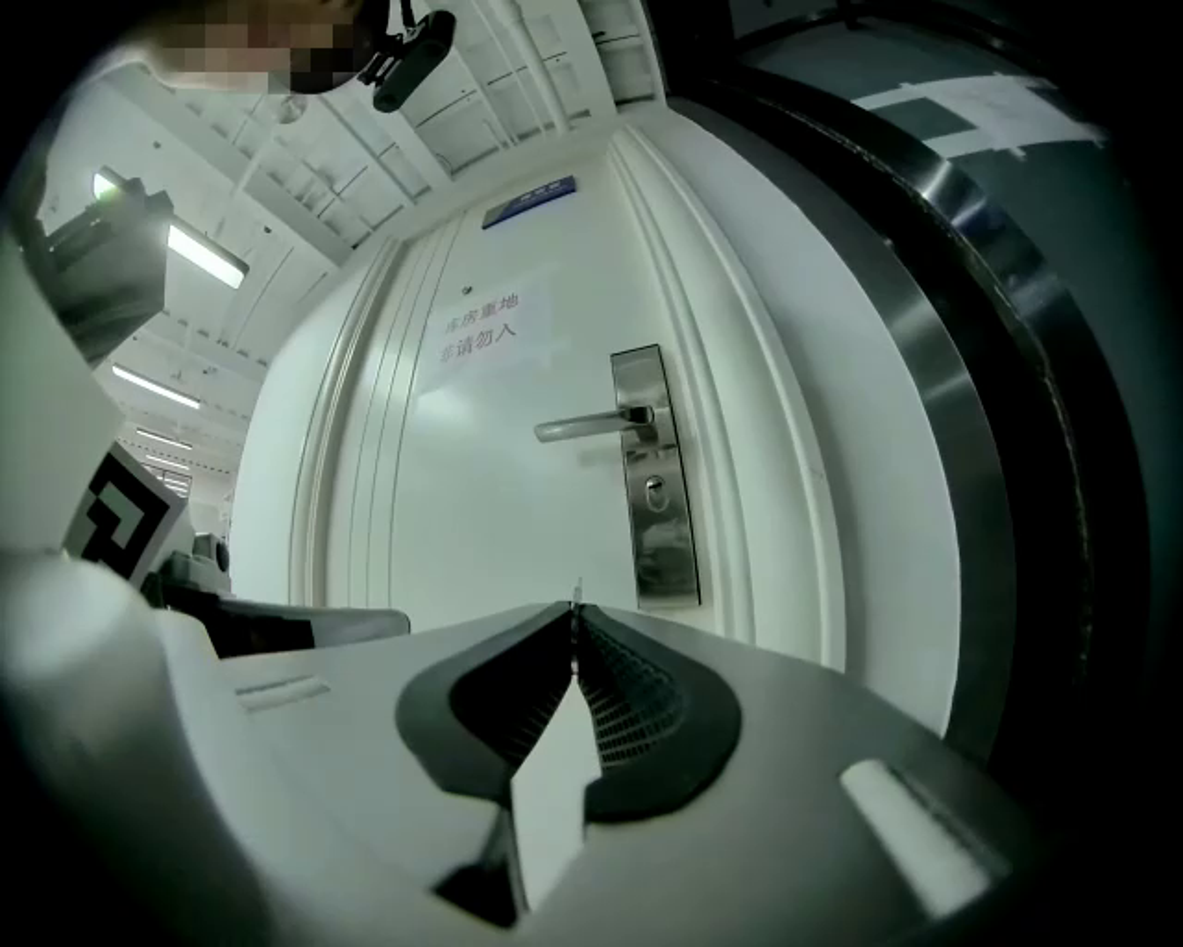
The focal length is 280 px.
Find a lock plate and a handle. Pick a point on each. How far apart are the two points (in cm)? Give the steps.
Lock plate: at (662, 561), depth ≈ 29.2 cm
Handle: at (625, 418), depth ≈ 28.8 cm
Offset in the image plane ≈ 15.9 cm
Depth offset = 29.2 − 28.8 = 0.4 cm
Total distance = √(offset in the image plane² + depth offset²) = √(15.9² + 0.4²) = 15.9 cm
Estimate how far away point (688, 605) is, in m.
0.27
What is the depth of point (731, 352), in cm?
28.4
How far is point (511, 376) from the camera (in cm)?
43.6
